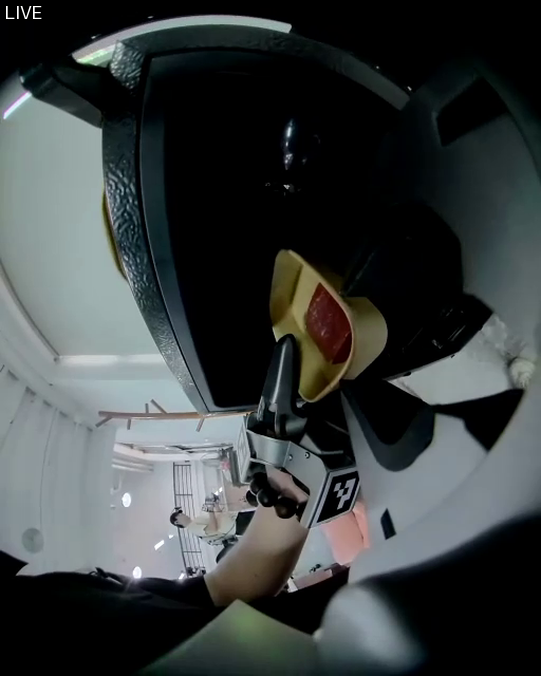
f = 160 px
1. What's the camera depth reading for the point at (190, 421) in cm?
154.6
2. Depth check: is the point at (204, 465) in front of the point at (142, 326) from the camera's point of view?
nope
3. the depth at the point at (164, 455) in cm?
431.9
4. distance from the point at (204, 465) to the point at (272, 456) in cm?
675.4
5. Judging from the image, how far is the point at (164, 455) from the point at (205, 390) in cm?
687.8
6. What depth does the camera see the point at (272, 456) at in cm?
13.4
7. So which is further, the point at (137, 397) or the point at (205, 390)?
point at (137, 397)
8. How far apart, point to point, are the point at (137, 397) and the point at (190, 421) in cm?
73.0
